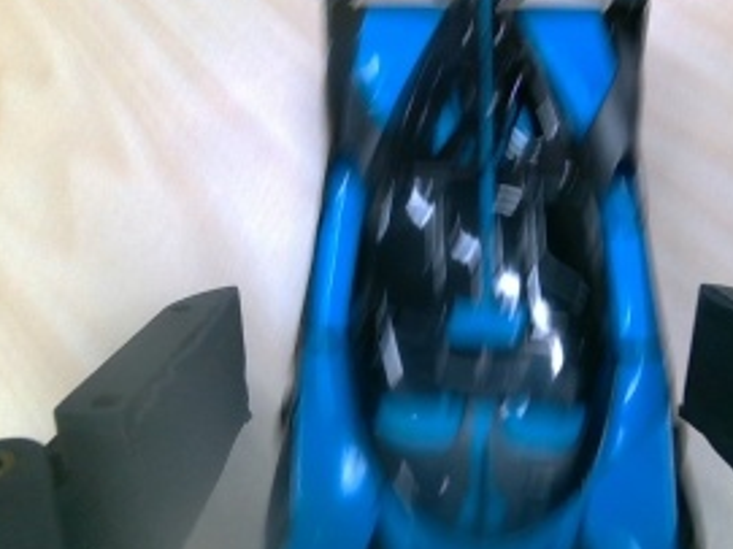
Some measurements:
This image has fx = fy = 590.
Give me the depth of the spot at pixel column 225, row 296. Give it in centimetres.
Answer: 9.0 cm.
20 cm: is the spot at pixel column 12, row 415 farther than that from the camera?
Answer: Nope.
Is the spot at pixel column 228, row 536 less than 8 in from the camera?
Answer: Yep.
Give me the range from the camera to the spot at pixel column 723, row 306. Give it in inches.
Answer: 3.0 in.
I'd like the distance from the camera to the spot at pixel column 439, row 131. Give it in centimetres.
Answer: 11.0 cm.
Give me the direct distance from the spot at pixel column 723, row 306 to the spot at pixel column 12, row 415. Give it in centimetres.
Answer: 13.4 cm.
